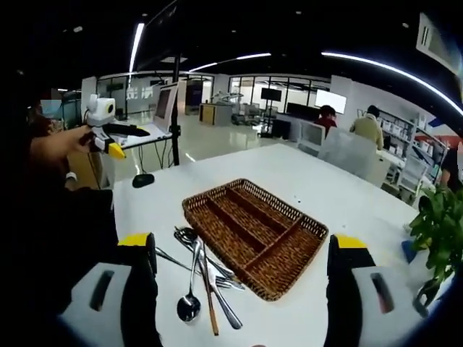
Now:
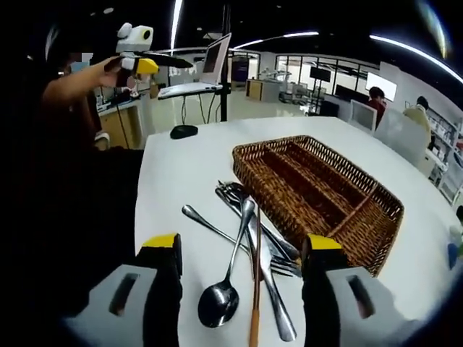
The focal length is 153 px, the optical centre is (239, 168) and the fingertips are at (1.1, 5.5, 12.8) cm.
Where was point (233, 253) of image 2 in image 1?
[191, 276]
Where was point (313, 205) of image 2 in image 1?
[244, 239]
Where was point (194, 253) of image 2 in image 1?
[167, 278]
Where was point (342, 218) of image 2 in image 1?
[262, 249]
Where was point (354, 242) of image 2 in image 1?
[280, 263]
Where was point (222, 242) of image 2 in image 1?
[182, 270]
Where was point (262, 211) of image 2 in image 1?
[207, 247]
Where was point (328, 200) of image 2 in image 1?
[252, 236]
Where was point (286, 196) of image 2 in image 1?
[224, 234]
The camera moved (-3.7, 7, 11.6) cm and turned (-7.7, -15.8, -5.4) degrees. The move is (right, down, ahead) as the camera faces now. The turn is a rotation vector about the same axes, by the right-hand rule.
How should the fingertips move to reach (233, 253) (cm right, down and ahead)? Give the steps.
Same point in image 1: (191, 276)
Lens distortion: too large to triangulate
Estimated depth ≈ 18.9 cm
Right of the camera ≈ -0.8 cm
Down from the camera ≈ 11.8 cm
From the fingertips = (right, down, depth) - fingertips = (-0.8, 11.8, 18.9) - (1.1, 5.5, 12.8) = (-1.9, 6.3, 6.1) cm
If I closed now, would that point be between the fingertips? no
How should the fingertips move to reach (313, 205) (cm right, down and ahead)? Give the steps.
Same point in image 1: (244, 239)
Lens distortion: too large to triangulate
Estimated depth ≈ 25.1 cm
Right of the camera ≈ 13.5 cm
Down from the camera ≈ 6.8 cm
From the fingertips = (right, down, depth) - fingertips = (13.5, 6.8, 25.1) - (1.1, 5.5, 12.8) = (12.4, 1.3, 12.3) cm
If I closed now, would that point be between the fingertips? no
